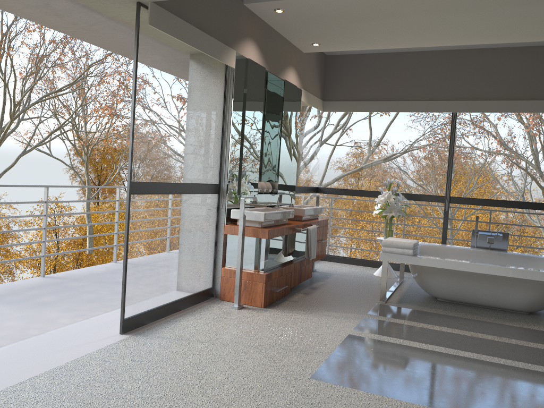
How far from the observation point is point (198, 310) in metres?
4.03

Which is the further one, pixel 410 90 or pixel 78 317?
pixel 410 90

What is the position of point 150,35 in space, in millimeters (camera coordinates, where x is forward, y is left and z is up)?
(7257, 1878, 2526)

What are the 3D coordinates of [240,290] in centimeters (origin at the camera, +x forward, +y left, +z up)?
(419, 28, -81)

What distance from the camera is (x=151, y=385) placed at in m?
2.56

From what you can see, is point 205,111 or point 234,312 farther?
point 205,111

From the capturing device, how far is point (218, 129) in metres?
7.09

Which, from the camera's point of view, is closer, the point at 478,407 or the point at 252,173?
the point at 478,407

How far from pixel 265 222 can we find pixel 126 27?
2047 mm

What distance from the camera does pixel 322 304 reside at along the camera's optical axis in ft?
14.8

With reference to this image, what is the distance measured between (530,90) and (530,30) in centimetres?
138

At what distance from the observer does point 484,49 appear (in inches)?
237

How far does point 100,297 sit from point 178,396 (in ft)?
6.73

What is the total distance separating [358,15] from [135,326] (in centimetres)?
344

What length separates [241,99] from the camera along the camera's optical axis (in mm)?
4527

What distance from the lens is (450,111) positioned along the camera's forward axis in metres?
6.18

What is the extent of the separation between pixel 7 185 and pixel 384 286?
3740 mm

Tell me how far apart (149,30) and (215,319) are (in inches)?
207

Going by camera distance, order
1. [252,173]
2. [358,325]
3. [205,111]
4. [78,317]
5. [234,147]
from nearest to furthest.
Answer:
[78,317] < [358,325] < [234,147] < [252,173] < [205,111]

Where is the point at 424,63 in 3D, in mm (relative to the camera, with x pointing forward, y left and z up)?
(6307, -2045, 1818)

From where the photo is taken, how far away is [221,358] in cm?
301

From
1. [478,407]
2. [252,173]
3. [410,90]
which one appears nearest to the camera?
[478,407]

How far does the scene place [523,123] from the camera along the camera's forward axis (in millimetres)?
14253
